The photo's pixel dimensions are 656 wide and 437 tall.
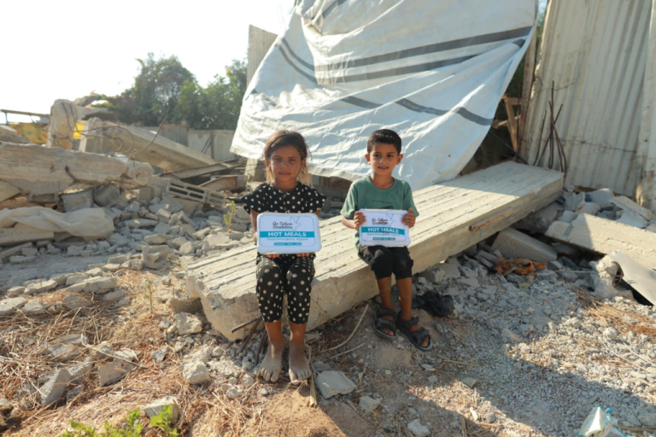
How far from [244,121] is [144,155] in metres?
2.57

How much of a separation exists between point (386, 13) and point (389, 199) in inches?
167

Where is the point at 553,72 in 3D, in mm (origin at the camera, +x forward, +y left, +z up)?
(5270, -3218, 2074)

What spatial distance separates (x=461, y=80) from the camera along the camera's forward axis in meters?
4.93

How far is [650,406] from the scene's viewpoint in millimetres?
2002

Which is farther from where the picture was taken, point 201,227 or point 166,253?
point 201,227

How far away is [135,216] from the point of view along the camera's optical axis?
533cm

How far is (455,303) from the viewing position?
2947 millimetres

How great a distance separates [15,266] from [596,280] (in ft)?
18.7

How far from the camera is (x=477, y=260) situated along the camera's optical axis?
3.77 metres

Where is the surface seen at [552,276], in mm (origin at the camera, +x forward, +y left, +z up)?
(3500, -2121, -554)

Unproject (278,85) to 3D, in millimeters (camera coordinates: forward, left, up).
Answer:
(7398, 999, 2656)

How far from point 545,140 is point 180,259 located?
5.26 metres

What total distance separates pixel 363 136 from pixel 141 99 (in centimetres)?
1485

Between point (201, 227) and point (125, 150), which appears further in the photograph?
point (125, 150)

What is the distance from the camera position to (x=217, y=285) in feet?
7.40

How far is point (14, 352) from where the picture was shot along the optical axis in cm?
238

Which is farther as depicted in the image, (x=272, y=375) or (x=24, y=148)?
(x=24, y=148)

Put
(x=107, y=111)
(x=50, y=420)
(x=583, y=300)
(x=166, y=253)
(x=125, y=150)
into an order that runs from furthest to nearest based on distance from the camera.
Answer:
1. (x=107, y=111)
2. (x=125, y=150)
3. (x=166, y=253)
4. (x=583, y=300)
5. (x=50, y=420)

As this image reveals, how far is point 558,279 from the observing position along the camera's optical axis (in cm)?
349

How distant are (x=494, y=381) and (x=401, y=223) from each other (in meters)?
1.10

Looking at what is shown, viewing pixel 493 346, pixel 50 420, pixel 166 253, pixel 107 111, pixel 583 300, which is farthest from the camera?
pixel 107 111

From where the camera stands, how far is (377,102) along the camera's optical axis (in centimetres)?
548
